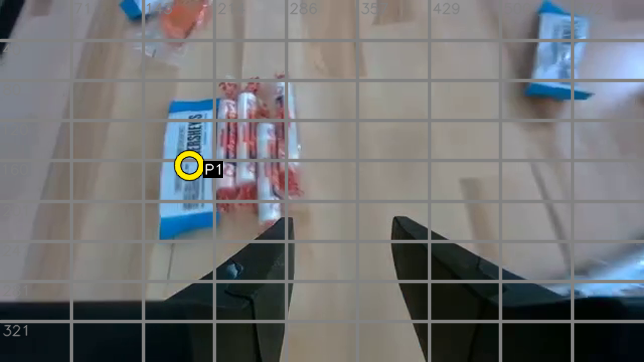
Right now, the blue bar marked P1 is 123 millimetres from the gripper tips.
